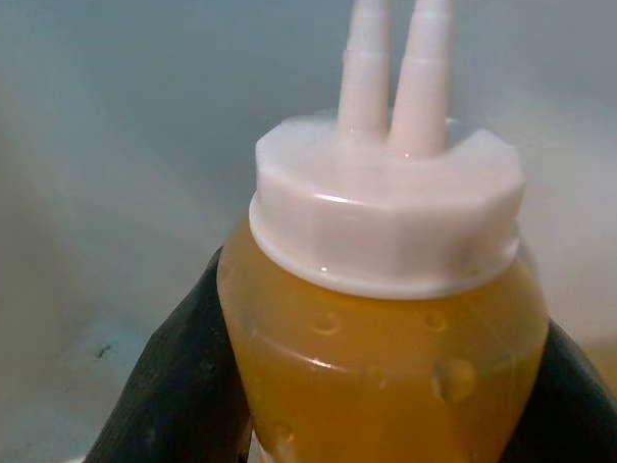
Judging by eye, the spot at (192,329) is 6.1 cm from the camera.
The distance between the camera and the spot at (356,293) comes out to 7.1 cm.
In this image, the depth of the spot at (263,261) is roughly 6.9 cm.
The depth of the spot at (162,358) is 5.9 cm.
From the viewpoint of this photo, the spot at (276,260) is 6.5 cm away.
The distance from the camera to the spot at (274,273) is 6.6 cm.
